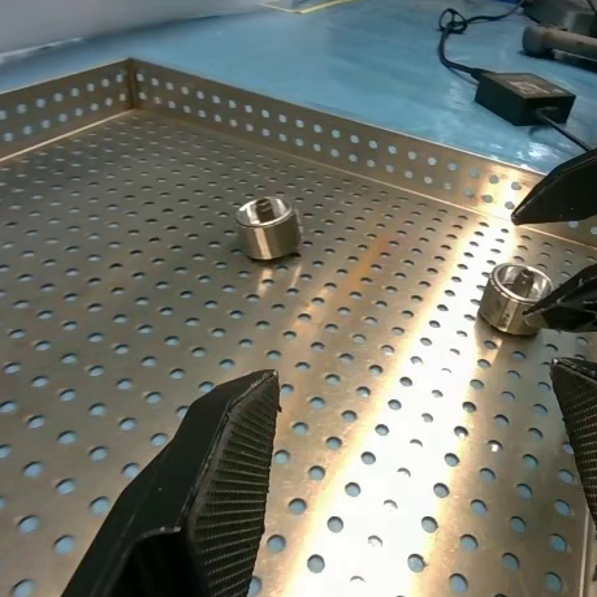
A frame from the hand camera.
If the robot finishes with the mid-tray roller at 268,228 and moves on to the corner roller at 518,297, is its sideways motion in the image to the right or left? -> right
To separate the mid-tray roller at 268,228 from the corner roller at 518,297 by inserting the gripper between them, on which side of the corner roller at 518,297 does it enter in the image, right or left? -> left
